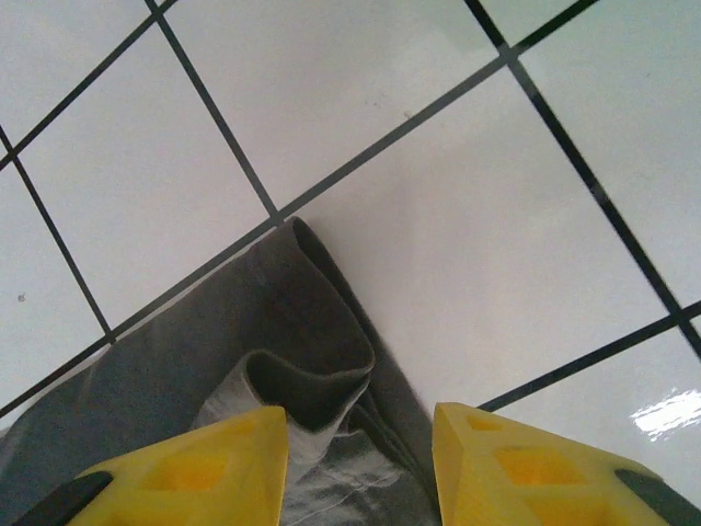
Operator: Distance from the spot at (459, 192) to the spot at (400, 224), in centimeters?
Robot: 2.3 centimeters
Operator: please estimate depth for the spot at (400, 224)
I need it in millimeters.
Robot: 156 millimeters
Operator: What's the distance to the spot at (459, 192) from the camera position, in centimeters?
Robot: 15.0 centimeters
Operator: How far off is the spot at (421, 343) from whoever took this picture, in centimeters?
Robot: 15.7 centimeters
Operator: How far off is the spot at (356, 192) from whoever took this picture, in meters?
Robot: 0.160 meters
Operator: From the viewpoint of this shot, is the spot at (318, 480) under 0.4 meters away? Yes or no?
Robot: yes
